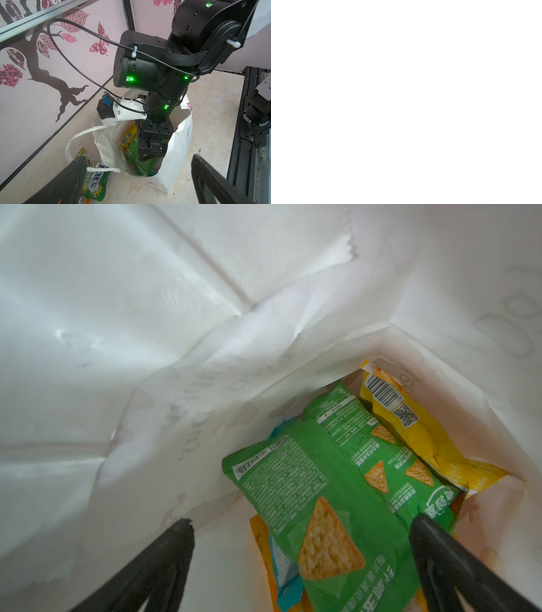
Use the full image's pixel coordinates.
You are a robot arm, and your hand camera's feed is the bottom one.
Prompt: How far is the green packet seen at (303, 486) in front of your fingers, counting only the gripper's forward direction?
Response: About 5.3 cm.

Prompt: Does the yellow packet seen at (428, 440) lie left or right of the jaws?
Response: Right.

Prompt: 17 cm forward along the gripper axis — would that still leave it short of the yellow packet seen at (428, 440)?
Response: No.

